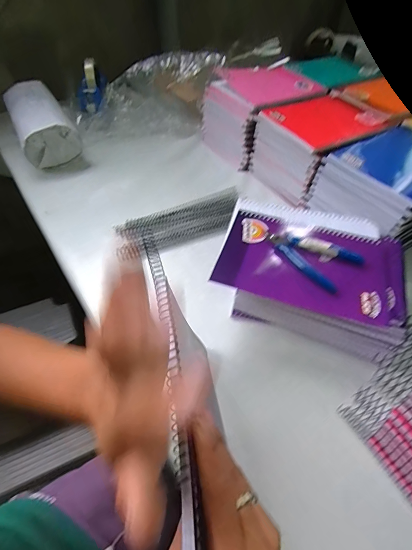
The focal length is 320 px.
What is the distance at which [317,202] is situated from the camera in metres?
0.54

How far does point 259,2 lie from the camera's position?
106.7 centimetres

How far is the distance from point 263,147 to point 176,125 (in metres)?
0.30

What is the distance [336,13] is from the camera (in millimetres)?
1211

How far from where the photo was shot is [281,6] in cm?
110.8

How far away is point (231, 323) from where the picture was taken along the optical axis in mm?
424

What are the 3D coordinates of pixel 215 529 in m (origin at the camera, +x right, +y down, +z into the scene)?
(0.005, 0.139, 0.175)

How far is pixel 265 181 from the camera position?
62.7 centimetres

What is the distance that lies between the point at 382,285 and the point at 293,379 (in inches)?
5.93

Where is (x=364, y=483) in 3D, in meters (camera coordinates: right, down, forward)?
(0.151, 0.198, 0.305)

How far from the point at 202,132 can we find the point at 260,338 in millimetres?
528

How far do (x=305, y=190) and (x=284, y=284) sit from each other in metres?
0.26

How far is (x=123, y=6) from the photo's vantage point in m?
0.97

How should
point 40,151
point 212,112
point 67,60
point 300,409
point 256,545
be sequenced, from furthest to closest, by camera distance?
point 67,60
point 212,112
point 40,151
point 300,409
point 256,545

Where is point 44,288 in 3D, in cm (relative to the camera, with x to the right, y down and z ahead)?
(-62.3, 5.2, 124.0)

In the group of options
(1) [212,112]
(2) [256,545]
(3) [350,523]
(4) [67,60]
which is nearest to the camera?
(2) [256,545]

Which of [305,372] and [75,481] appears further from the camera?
[75,481]

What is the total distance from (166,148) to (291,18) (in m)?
0.85

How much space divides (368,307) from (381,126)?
0.40 m

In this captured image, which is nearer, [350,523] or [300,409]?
[350,523]

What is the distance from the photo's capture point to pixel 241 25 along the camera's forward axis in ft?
3.52

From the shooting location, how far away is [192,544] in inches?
6.57

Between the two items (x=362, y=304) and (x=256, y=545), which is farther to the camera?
(x=362, y=304)
